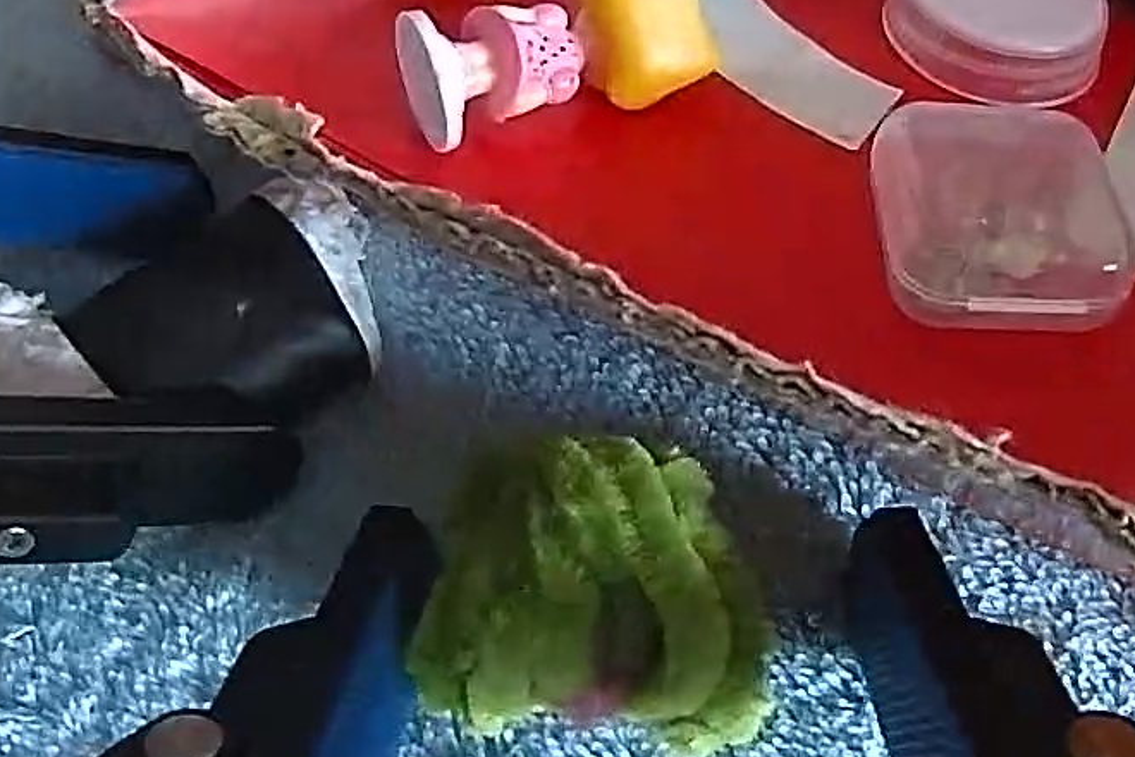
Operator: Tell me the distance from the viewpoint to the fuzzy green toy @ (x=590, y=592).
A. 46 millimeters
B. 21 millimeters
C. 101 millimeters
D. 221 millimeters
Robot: C.
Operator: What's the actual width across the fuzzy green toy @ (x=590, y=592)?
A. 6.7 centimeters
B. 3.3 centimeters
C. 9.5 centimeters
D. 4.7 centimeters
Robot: B.
